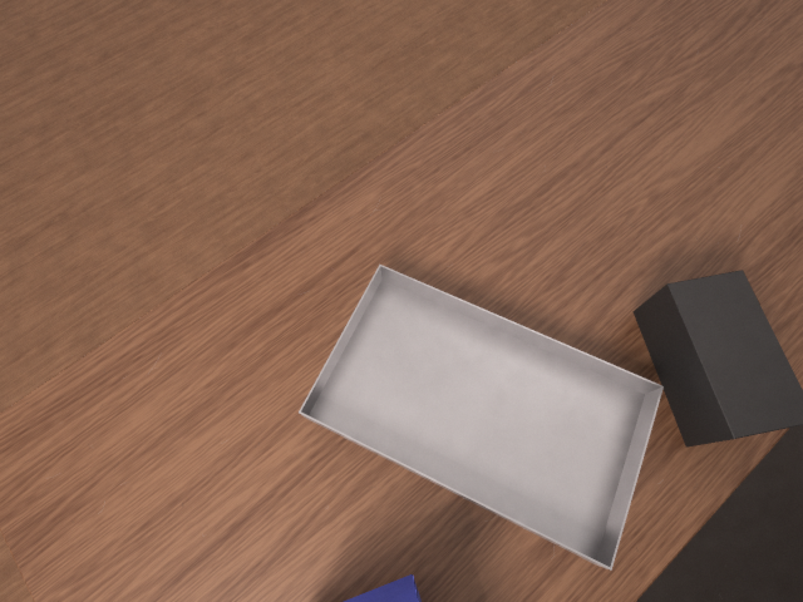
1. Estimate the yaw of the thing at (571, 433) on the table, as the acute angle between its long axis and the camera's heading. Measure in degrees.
Approximately 63°.
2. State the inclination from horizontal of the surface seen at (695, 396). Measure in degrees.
Approximately 90°.
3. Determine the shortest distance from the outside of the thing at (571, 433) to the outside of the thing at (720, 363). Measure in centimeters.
Approximately 1.7 centimetres.
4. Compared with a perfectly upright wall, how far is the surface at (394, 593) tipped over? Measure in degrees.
Approximately 14°.
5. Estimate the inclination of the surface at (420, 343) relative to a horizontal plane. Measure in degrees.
Approximately 0°.
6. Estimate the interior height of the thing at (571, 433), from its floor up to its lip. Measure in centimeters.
Approximately 3.3 centimetres.
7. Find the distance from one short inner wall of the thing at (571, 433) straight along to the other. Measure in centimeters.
Approximately 28.8 centimetres.
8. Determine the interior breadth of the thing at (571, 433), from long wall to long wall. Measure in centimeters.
Approximately 16.2 centimetres.
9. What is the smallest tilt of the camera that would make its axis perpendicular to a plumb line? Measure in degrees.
Approximately 68°.
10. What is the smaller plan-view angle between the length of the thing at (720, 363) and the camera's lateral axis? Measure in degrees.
Approximately 79°.
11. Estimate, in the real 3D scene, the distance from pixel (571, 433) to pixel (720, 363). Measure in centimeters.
Approximately 14.1 centimetres.
